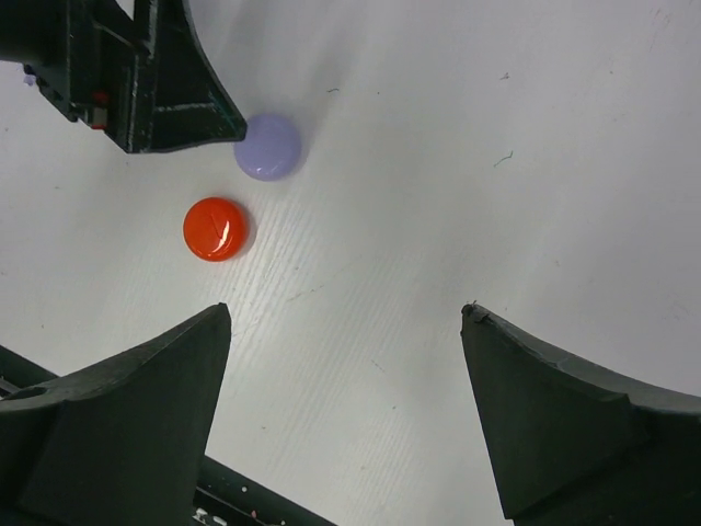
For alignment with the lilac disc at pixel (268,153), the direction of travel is left.
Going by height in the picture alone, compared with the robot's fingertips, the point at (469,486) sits lower.
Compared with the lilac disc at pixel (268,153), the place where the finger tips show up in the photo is lower.
